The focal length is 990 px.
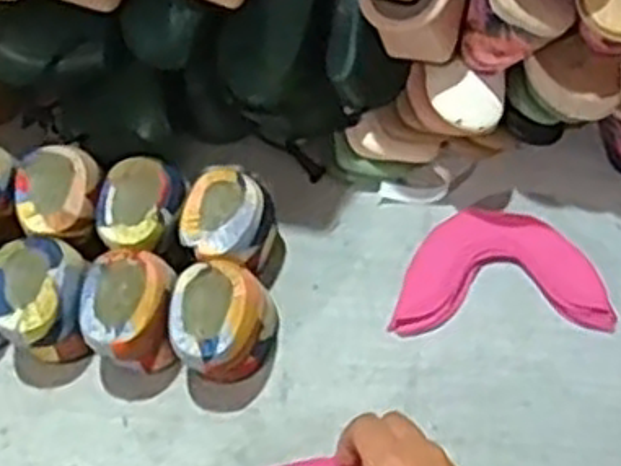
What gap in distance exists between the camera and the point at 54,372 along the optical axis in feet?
2.119

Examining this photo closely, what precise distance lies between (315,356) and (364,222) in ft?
0.327

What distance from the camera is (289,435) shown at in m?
0.610

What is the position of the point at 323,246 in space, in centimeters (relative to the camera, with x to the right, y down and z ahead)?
(1.0, 0.9, 67.5)

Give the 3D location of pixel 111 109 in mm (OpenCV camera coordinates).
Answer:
(-129, -82, 674)

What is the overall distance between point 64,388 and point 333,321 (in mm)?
167

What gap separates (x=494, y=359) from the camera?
0.618m

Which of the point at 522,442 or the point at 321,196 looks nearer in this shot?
the point at 522,442

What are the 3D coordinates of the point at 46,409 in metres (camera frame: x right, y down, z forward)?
(-0.155, 0.104, 0.634)

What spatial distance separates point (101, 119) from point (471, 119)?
247 millimetres

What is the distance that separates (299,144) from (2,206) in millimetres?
196

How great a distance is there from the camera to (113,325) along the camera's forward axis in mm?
591

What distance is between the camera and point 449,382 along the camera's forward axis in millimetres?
615

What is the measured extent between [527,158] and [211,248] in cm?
23.8

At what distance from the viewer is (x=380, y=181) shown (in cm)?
67.6

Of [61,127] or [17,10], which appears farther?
[61,127]

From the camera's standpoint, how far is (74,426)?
0.625 m

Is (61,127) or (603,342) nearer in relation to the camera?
(603,342)

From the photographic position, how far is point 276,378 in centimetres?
63.0

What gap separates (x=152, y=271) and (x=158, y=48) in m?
0.144

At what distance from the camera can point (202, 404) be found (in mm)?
624
